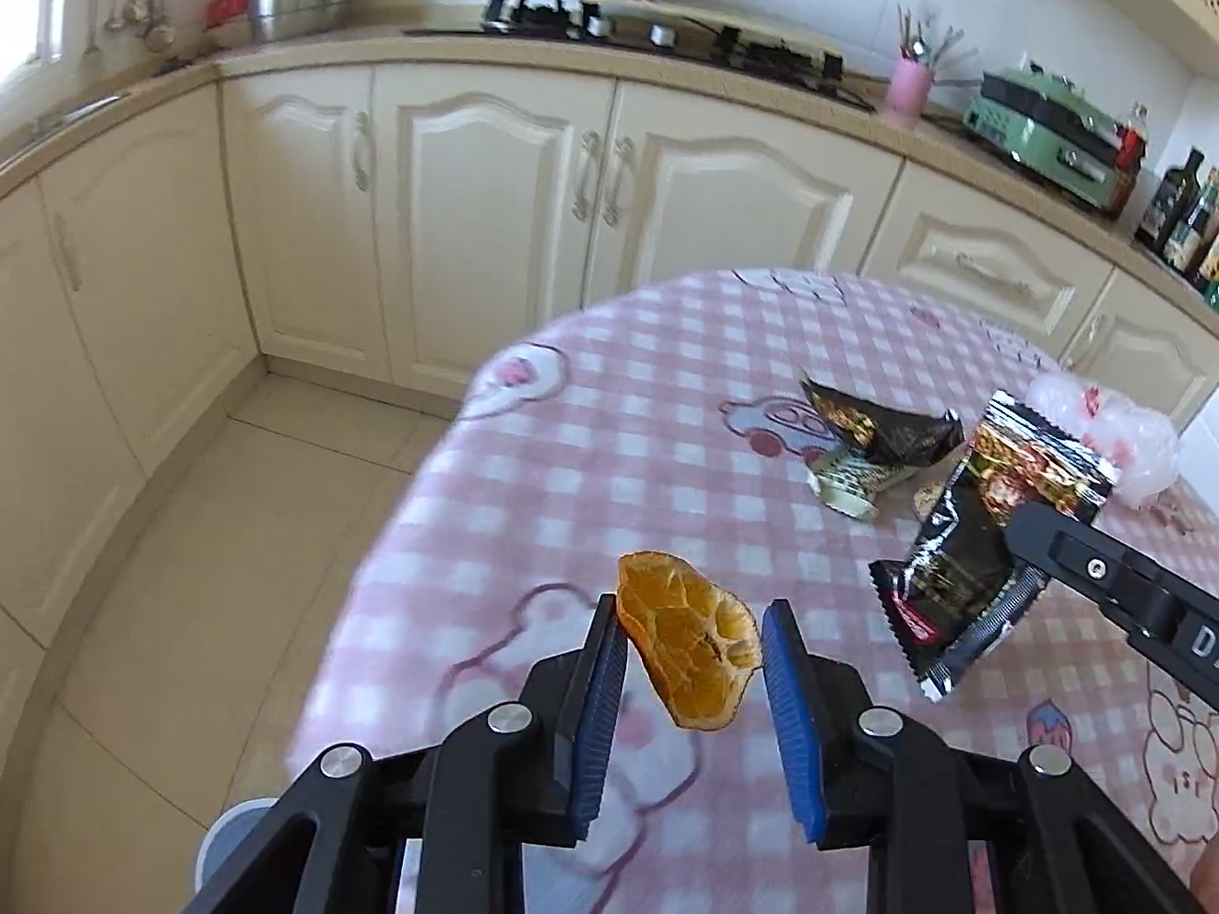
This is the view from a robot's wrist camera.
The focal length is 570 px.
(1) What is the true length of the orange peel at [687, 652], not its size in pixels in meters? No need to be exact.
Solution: Around 0.04 metres
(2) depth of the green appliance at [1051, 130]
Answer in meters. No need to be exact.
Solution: Around 0.69 metres
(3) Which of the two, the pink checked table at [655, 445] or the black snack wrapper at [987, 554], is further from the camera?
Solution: The pink checked table
